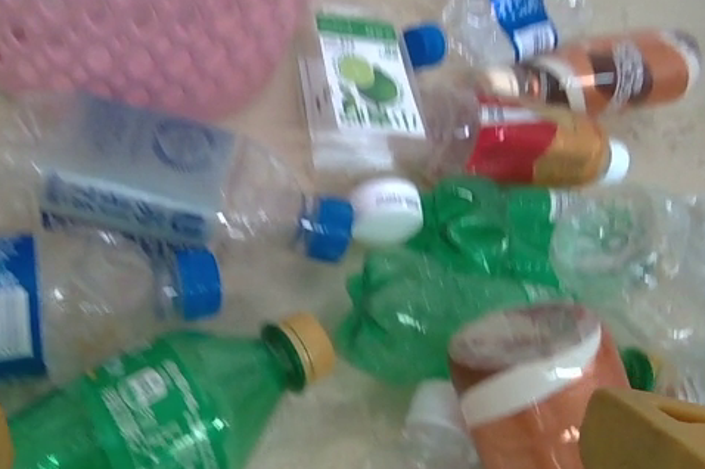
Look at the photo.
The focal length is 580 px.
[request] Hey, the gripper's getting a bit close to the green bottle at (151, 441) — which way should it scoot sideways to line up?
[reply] left
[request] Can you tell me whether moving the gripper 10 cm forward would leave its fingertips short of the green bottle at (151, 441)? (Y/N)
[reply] N
